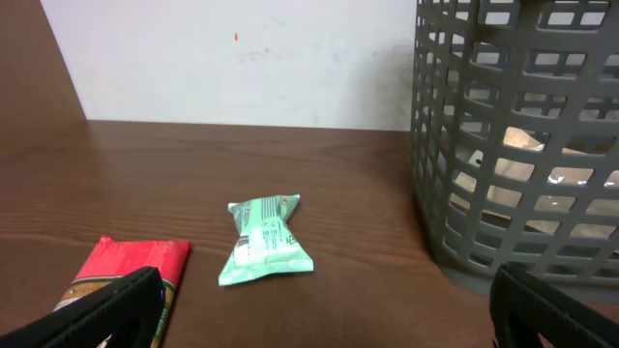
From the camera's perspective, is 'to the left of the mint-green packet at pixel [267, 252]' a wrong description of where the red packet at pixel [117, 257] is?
No.
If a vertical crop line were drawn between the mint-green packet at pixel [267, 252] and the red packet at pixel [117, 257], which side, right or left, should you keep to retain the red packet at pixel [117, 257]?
Left.
